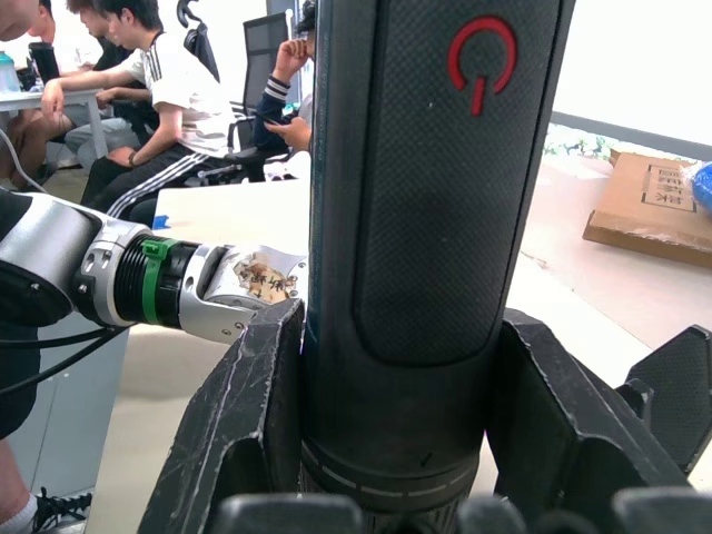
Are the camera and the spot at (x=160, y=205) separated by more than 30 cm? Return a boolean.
true
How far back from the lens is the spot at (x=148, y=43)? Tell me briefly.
Estimated at 170.5 cm.
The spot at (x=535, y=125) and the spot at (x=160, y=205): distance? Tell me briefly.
Around 58.8 cm, point to point.
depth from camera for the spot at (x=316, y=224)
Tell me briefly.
6.6 cm, roughly.
